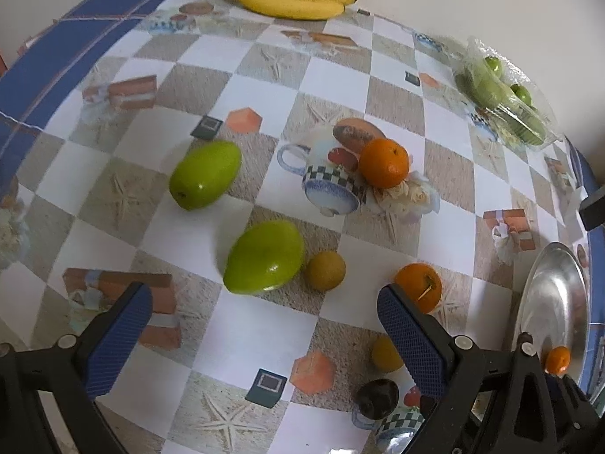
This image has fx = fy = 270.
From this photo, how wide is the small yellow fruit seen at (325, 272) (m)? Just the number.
0.026
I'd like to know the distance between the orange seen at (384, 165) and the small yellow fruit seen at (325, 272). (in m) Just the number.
0.088
